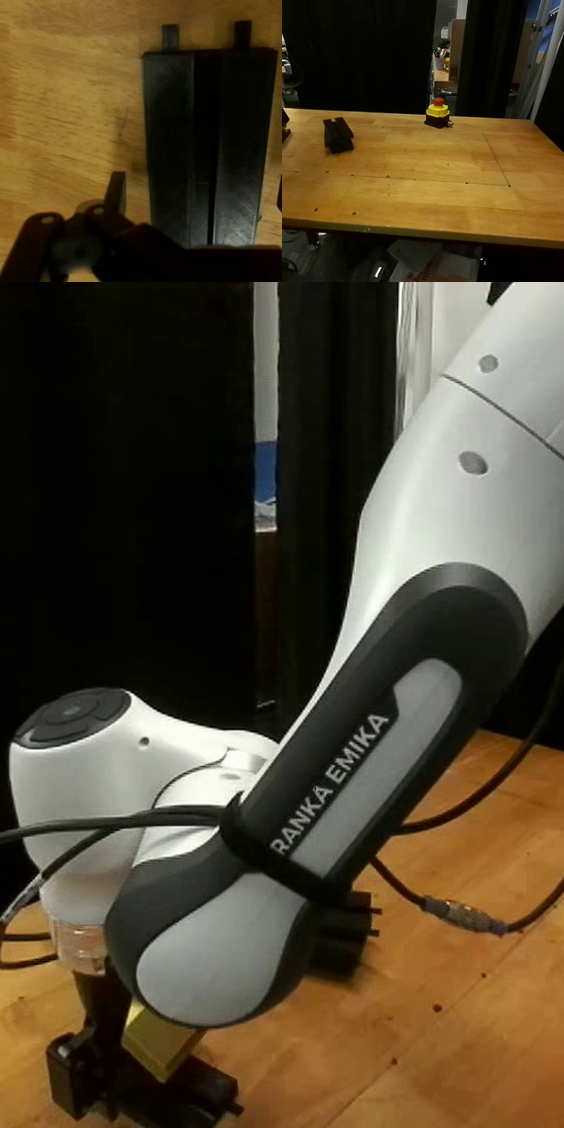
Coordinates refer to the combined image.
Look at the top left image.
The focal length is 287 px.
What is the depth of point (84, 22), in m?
0.150
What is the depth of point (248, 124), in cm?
14.6
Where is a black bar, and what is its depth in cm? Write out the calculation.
Location: (205, 144)
Opposite edges: (145, 136), (269, 132)
Span in pixels = √((269 - 145)² + (136 - 132)²) = 124 px
True span ≈ 6.4 cm
Depth = focal length × true span / span in pixels = 287 × 6.4 / 124 = 14.8 cm
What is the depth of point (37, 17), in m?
0.151
